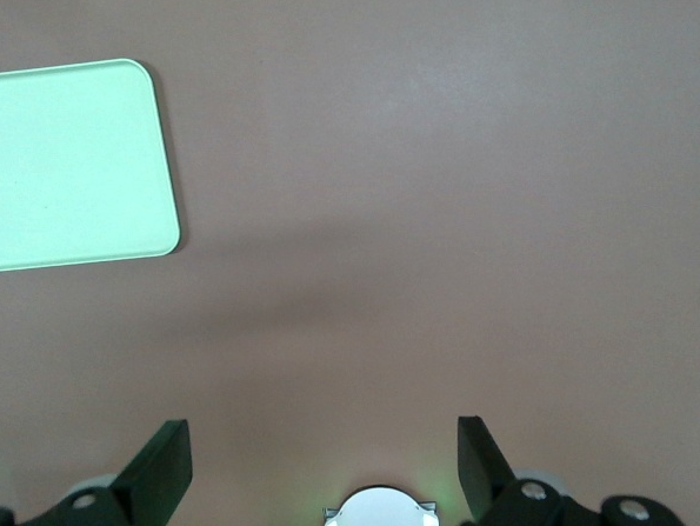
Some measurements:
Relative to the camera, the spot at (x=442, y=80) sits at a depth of 586 mm.
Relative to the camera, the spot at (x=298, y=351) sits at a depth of 686 mm.
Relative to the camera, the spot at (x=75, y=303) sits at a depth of 684 mm.
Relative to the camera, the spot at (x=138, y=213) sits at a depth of 643 mm.
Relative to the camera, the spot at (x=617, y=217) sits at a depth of 616 mm.
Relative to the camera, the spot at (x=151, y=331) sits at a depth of 690 mm.
